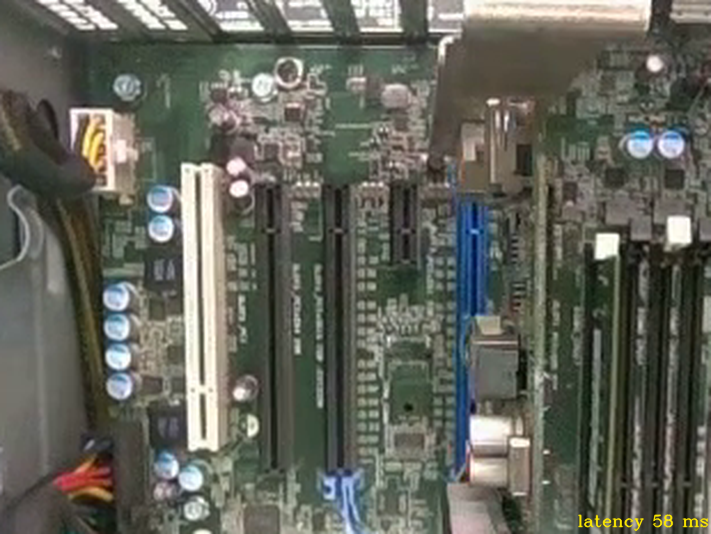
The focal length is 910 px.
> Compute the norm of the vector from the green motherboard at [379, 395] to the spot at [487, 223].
6.4 cm
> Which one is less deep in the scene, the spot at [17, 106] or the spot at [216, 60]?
the spot at [17, 106]
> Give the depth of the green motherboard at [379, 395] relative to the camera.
28.6 cm
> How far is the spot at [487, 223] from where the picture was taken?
28.0 cm
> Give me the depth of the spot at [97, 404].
29.2 cm
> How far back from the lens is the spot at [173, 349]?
29.0 cm
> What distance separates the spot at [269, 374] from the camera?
28.6 cm
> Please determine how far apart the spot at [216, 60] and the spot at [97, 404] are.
11.3 cm
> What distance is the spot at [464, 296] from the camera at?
28.0 cm
